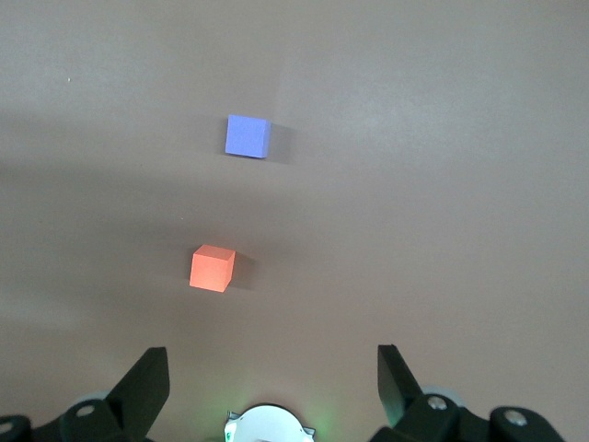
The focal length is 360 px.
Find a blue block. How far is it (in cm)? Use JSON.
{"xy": [248, 133], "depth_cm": 56.6}
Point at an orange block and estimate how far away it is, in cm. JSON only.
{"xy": [213, 261], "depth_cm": 61.0}
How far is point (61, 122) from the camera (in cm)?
64.4
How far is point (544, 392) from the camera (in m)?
0.679
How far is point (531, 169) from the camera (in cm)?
59.8
